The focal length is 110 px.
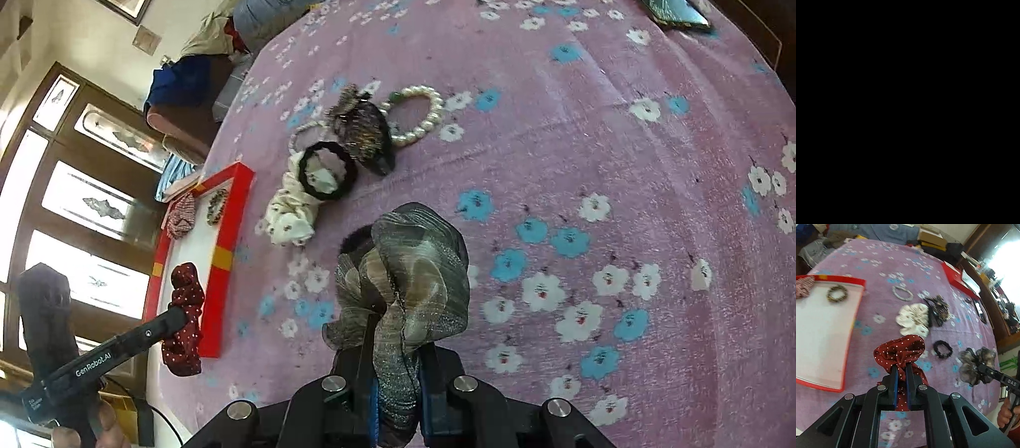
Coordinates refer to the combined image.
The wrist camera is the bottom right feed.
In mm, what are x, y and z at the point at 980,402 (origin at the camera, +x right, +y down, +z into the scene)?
(268, 235, 258)

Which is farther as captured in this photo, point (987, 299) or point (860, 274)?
point (987, 299)

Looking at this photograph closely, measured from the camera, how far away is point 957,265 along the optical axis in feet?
3.617

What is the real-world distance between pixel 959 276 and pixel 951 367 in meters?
0.518

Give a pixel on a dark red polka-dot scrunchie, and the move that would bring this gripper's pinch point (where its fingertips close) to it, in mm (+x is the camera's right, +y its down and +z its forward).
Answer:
(901,350), offset (-1, -21, -6)

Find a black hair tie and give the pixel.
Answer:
(942, 348)

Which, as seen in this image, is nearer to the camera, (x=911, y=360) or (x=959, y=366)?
(x=911, y=360)

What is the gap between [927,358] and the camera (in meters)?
0.244

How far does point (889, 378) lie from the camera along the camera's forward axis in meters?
0.091

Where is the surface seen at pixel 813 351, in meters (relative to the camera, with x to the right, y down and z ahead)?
(-0.184, 0.029, 0.143)

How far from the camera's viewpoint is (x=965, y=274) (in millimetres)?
547

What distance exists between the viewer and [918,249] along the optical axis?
876 millimetres

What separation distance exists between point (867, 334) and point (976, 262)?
4.584 feet

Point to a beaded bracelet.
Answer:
(837, 293)

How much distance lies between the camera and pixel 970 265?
796mm

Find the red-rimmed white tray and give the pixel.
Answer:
(808, 327)

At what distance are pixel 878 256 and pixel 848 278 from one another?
0.240 meters

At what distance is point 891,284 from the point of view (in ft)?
0.983

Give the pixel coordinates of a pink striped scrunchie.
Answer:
(800,286)

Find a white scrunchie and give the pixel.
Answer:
(914,319)

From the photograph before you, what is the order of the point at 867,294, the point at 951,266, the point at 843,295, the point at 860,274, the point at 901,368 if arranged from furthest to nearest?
the point at 951,266, the point at 860,274, the point at 867,294, the point at 843,295, the point at 901,368

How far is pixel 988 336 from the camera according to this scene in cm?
42.1

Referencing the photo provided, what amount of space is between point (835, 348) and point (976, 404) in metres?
0.436
